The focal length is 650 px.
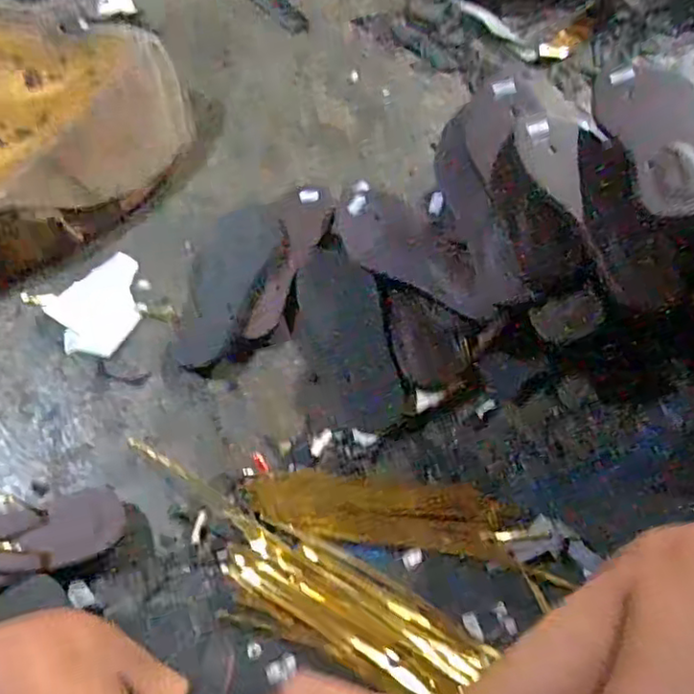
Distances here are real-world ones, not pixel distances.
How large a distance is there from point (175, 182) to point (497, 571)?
636 millimetres

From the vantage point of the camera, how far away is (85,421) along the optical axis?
0.70 m

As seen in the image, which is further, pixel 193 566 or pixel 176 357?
pixel 176 357

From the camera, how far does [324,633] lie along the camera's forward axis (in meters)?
0.58

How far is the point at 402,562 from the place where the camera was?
0.62 meters

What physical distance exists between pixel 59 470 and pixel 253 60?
69.7 cm

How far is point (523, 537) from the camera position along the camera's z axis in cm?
62.0

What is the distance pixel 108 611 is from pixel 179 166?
1.878 feet

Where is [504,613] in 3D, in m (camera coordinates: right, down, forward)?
(0.144, 0.244, 0.590)

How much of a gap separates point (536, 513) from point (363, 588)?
0.18 m

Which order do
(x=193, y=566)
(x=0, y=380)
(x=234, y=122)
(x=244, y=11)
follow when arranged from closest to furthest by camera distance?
(x=193, y=566), (x=0, y=380), (x=234, y=122), (x=244, y=11)

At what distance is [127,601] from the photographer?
1.975 feet

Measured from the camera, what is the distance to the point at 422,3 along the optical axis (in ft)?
3.69

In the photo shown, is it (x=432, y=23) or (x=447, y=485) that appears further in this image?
(x=432, y=23)

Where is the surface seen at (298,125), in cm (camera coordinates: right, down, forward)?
(-7.0, -32.0, 93.1)

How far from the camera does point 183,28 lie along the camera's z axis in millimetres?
1056

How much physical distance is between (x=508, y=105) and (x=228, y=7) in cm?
63.7

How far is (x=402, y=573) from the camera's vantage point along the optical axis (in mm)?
617

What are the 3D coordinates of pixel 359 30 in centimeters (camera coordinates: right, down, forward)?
(2.1, -52.6, 107.2)

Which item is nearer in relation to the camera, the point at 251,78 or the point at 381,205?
the point at 381,205

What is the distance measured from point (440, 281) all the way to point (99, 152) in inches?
17.94

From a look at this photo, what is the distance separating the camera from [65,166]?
31.09 inches

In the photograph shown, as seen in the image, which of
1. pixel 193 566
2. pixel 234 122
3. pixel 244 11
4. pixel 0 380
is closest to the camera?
pixel 193 566
